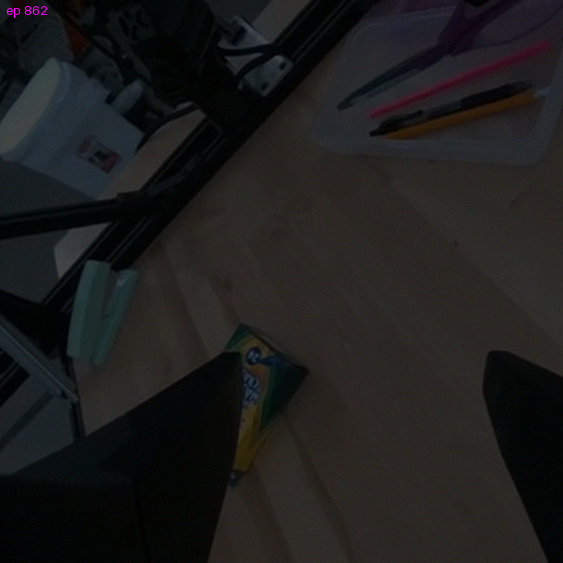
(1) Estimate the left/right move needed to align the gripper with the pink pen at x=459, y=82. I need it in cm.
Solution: 11.4 to the right
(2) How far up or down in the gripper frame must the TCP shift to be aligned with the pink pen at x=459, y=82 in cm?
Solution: 6.6 up
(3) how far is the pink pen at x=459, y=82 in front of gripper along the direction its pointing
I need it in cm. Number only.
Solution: 37.1
